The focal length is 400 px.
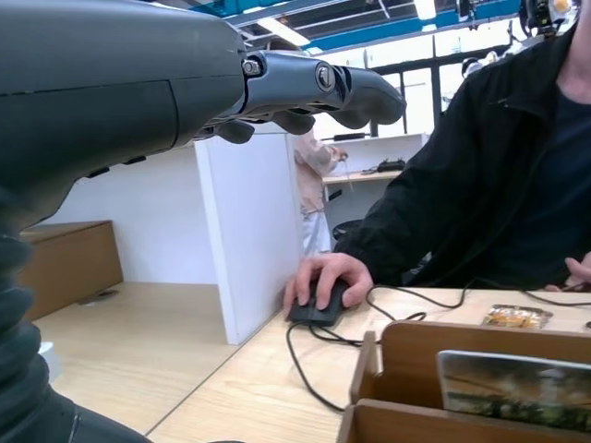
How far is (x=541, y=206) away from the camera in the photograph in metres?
0.726

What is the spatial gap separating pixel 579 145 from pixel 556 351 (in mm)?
700

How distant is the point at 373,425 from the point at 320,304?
1.152ft

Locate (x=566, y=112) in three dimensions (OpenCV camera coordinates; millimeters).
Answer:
(471, -190, 685)

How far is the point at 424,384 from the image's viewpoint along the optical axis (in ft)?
0.518

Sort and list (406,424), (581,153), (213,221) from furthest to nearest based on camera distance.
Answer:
1. (581,153)
2. (213,221)
3. (406,424)

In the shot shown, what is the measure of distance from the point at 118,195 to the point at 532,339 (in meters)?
0.764

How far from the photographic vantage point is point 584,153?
0.680m

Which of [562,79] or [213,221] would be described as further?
[562,79]

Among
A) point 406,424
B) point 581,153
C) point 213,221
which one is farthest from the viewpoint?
point 581,153

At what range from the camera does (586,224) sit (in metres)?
0.715

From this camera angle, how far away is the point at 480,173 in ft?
2.450

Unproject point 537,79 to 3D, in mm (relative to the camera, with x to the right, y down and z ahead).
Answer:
(428, -251, 698)

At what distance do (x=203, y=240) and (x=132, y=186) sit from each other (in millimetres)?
174

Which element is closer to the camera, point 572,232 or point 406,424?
point 406,424

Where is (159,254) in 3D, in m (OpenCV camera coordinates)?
(-0.262, 0.063, 0.769)

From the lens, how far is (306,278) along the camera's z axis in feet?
1.661

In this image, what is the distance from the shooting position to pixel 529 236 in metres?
0.748

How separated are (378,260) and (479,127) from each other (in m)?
0.329

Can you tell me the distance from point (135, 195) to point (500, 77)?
713 mm

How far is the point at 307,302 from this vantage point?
49.8cm

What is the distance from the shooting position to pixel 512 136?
706mm

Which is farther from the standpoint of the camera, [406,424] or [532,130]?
[532,130]
